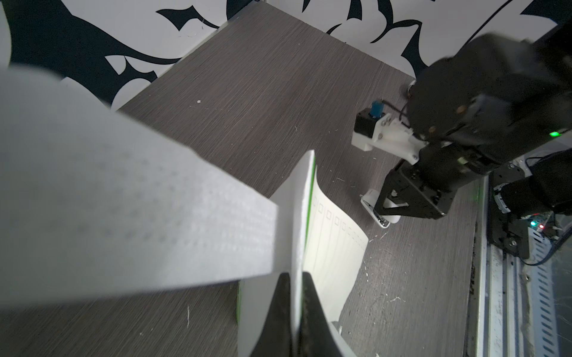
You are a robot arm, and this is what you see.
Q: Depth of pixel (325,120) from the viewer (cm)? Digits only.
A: 45
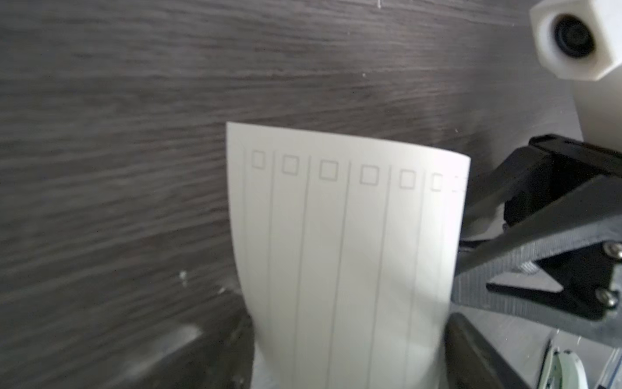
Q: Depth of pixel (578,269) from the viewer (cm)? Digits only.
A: 11
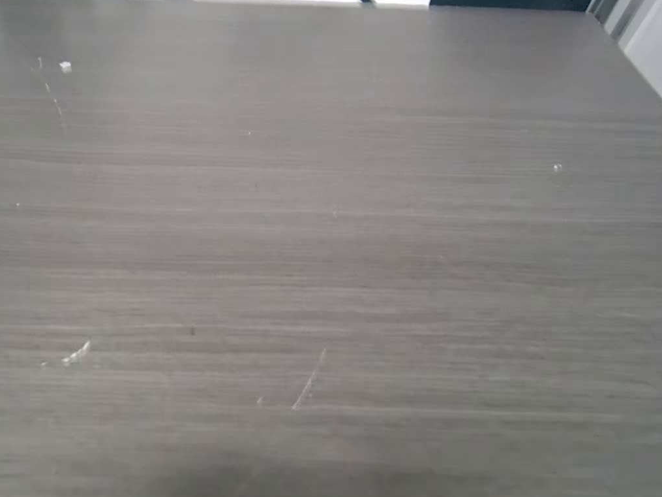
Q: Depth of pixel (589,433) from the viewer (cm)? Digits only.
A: 17
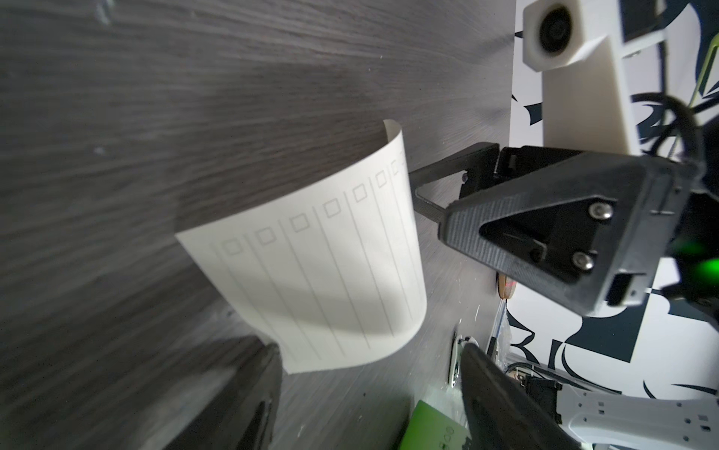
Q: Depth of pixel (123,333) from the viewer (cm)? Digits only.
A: 6
